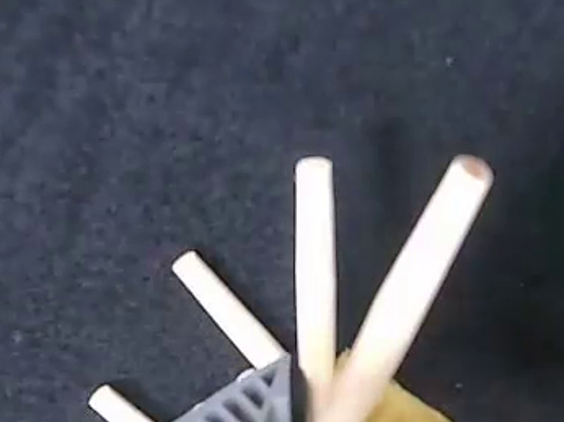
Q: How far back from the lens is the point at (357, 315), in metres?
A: Approximately 0.128m
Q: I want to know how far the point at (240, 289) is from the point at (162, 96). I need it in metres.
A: Approximately 0.035m
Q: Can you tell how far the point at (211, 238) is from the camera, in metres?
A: Approximately 0.124m
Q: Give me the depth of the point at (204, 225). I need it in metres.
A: Approximately 0.124m
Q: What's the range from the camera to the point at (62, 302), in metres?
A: Approximately 0.135m
